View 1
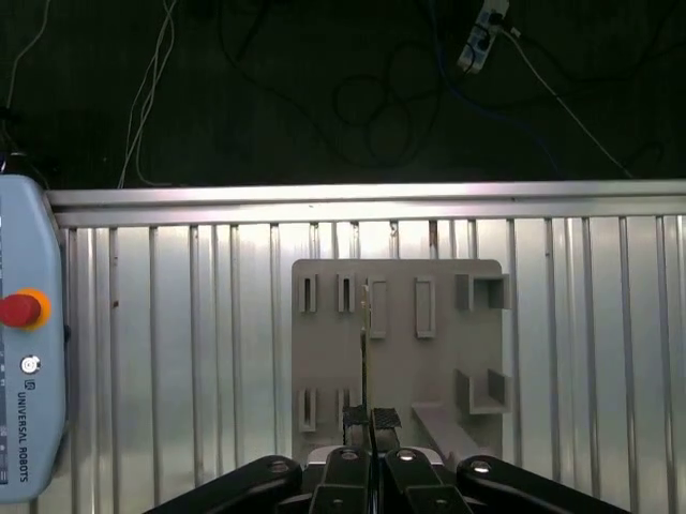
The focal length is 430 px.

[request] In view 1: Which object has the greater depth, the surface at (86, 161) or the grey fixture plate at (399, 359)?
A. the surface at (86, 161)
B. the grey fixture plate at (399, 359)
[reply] A
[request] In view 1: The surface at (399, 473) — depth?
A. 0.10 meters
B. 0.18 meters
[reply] A
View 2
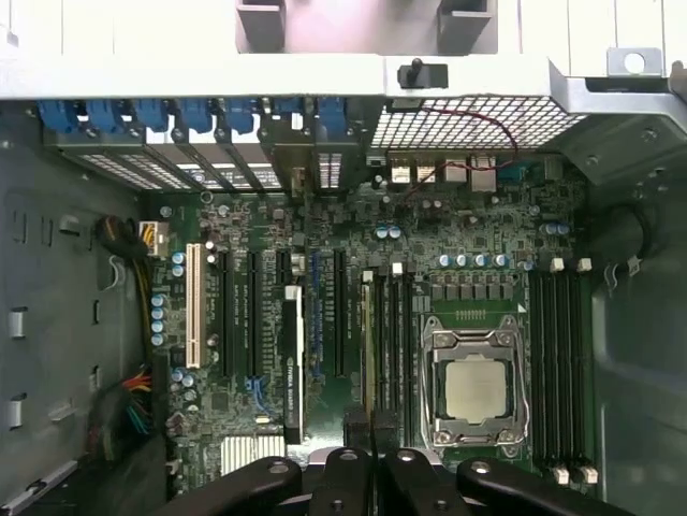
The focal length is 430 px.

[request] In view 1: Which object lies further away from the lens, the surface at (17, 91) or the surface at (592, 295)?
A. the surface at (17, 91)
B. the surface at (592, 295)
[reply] A
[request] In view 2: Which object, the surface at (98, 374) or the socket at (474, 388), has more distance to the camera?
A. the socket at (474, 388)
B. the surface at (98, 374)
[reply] A
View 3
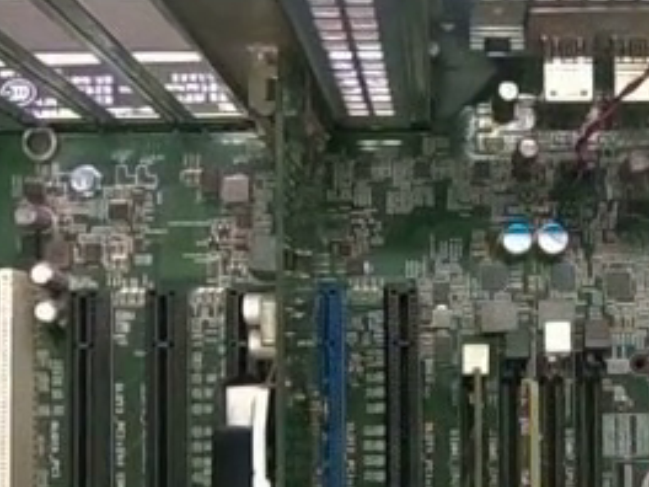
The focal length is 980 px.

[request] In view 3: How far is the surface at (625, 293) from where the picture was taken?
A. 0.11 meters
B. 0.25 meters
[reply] B
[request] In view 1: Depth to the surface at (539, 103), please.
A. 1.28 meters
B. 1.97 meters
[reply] A
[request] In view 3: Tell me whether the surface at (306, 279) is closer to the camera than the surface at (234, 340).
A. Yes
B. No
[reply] A
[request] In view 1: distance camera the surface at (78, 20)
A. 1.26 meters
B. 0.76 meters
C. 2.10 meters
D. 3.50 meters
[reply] A
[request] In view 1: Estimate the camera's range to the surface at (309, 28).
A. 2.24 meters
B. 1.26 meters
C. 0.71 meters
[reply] B
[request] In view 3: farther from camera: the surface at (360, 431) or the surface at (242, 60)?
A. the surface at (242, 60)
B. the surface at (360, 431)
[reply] B
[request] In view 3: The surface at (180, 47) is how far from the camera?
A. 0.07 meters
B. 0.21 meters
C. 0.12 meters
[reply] B
